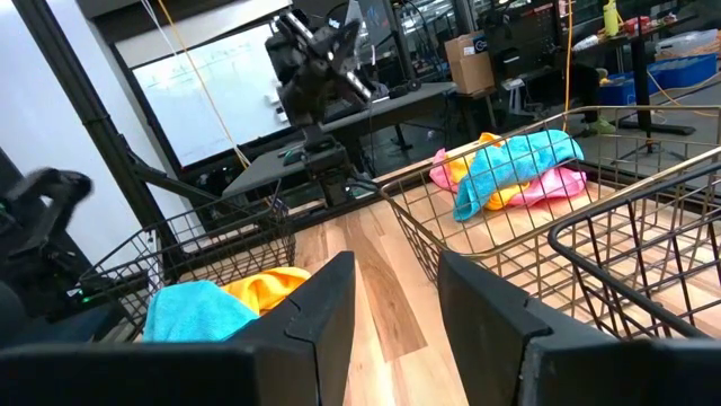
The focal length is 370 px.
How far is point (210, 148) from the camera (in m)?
3.535
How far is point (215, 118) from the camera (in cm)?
346.5
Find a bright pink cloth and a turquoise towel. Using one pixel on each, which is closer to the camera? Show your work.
Bright pink cloth: pixel (561, 181), depth ~ 54.0 cm
Turquoise towel: pixel (554, 148), depth ~ 47.6 cm
Depths: 47.6 < 54.0
Closer to the camera: turquoise towel
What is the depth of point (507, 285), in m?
0.081
